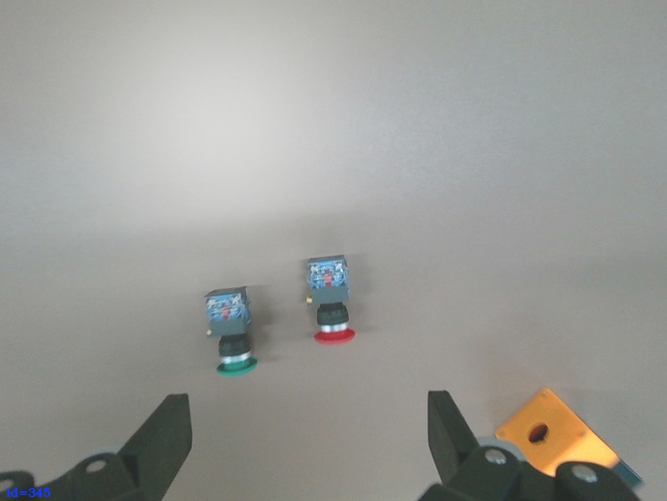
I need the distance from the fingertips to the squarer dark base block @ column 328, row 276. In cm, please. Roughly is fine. 20
